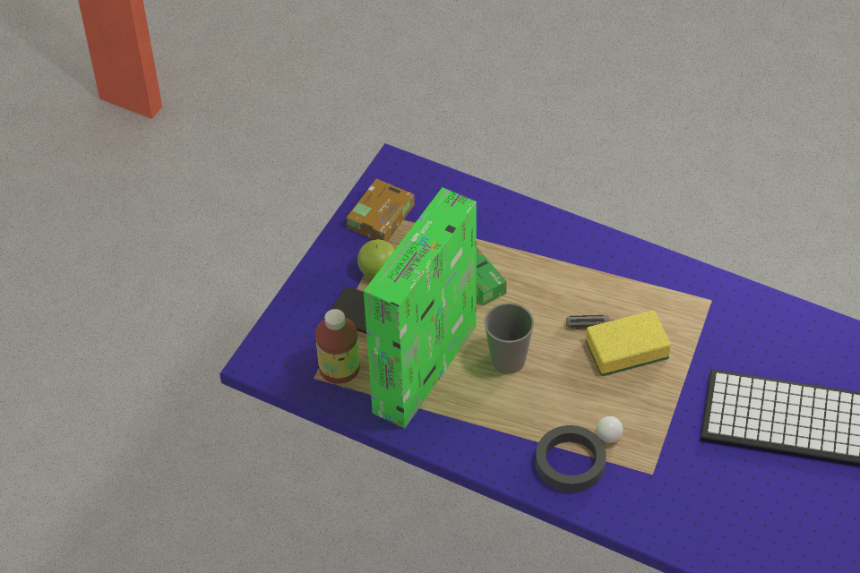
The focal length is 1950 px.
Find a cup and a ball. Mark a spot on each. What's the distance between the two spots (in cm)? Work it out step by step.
Cup: pixel (509, 336), depth ≈ 304.3 cm
Ball: pixel (609, 429), depth ≈ 292.0 cm
Offset in the image plane ≈ 19.9 cm
Depth offset = 304.3 - 292.0 = 12.3 cm
Distance = sqrt(offset in the image plane^2 + depth offset^2) = sqrt(19.9^2 + 12.3^2) = 23.4 cm
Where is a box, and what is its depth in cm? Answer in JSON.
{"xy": [422, 306], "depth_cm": 282.3}
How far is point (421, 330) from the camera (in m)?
2.86
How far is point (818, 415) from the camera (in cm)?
295.2
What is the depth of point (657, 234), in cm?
424.5
